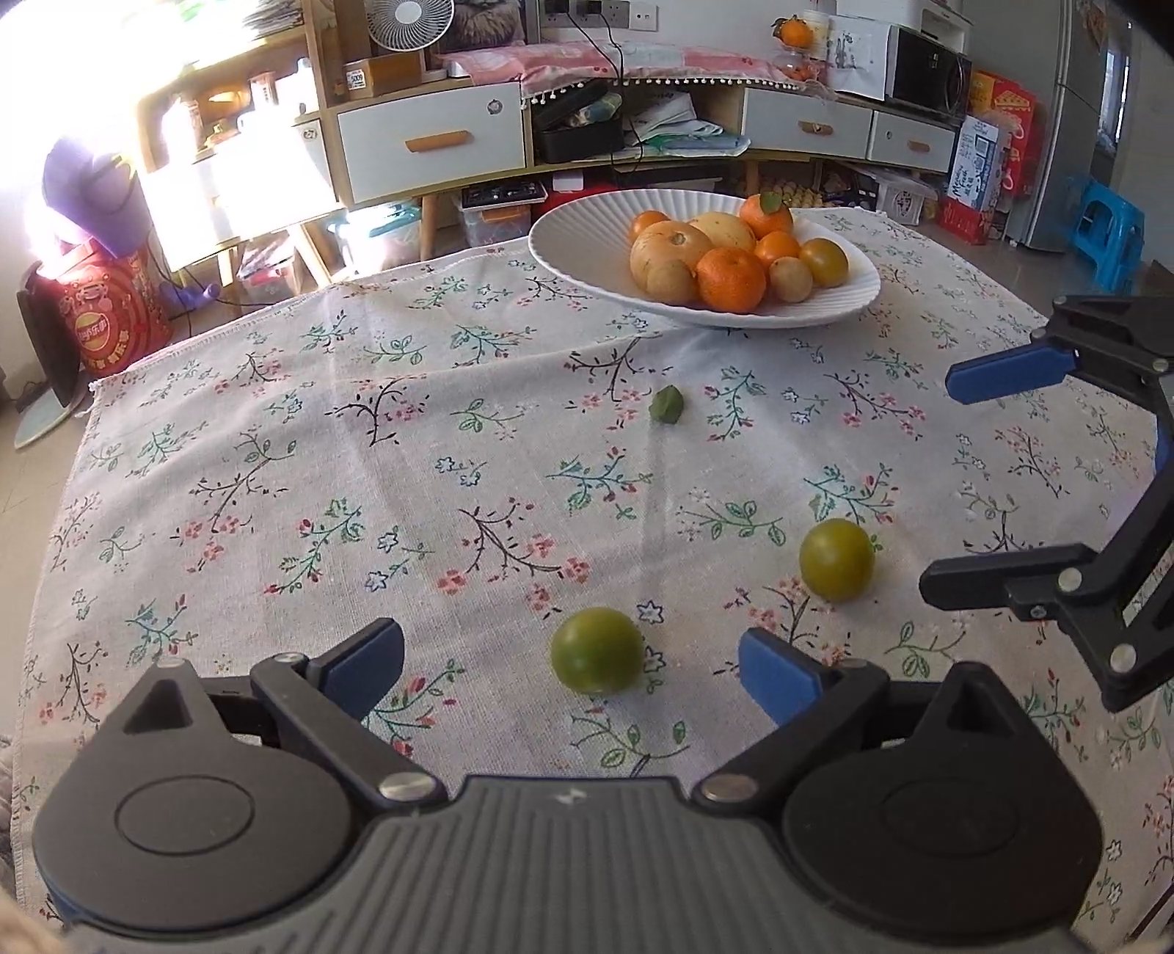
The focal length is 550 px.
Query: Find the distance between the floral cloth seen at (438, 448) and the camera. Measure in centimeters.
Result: About 24.0 cm.
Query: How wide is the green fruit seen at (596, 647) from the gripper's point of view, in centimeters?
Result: 2.8 cm
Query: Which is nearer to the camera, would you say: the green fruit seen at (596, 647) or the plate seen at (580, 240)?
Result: It looks like the green fruit is nearer.
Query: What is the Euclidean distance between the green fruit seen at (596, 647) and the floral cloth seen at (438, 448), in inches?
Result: That's roughly 5.0 in.
